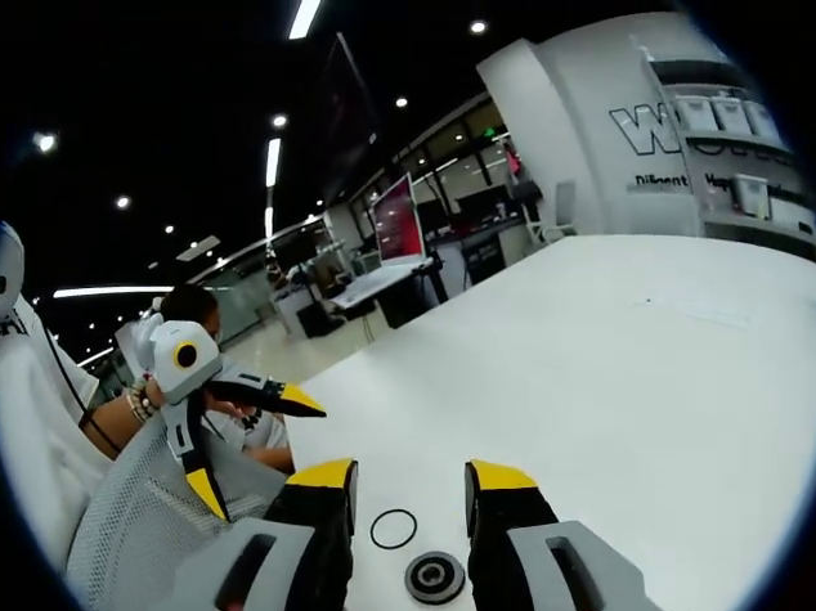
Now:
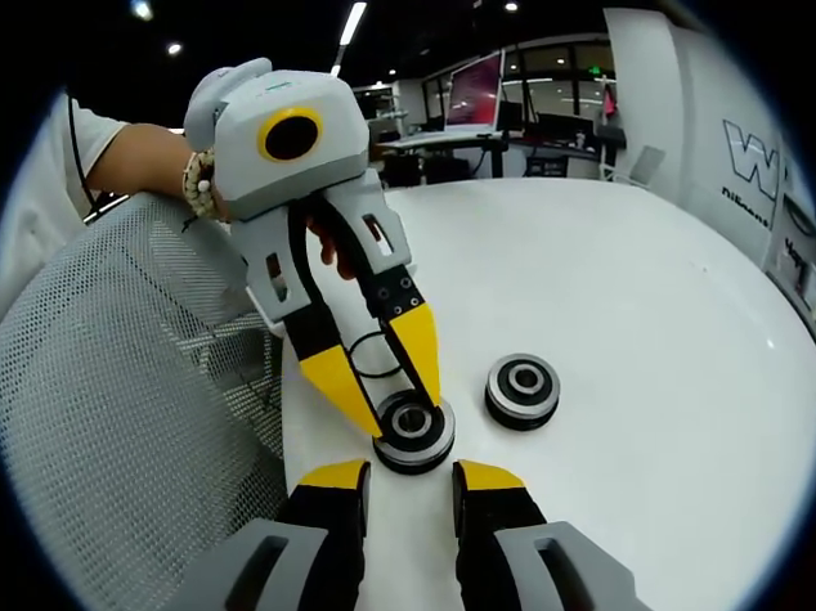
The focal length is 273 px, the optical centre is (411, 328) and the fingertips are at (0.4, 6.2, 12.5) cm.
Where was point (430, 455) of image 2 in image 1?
[448, 594]
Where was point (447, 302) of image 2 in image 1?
[440, 450]
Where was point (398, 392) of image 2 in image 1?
[420, 556]
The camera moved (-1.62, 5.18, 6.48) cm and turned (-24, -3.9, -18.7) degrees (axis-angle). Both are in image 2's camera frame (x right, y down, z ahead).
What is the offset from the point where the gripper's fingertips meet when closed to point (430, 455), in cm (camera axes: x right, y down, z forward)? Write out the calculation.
In image 1: (448, 594)
Lens distortion: too large to triangulate
Depth ≈ 11.4 cm
Right of the camera ≈ 0.9 cm
Down from the camera ≈ 5.8 cm
Offset = (right, down, depth) - fingertips = (0.9, 5.8, 11.4) - (0.4, 6.2, 12.5) = (0.5, -0.4, -1.1) cm
Is that point where the fingertips would close? yes
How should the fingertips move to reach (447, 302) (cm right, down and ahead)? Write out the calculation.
In image 1: (440, 450)
Lens distortion: too large to triangulate
Depth ≈ 22.0 cm
Right of the camera = (x - centre x) · depth / focal length = (447 - 411) · 22.0 / 273 = 2.9 cm
Down from the camera = (y - centre y) · depth / focal length = (302 - 328) · 22.0 / 273 = -2.1 cm
Offset = (right, down, depth) - fingertips = (2.9, -2.1, 22.0) - (0.4, 6.2, 12.5) = (2.5, -8.3, 9.5) cm
Is that point where the fingertips would close? no
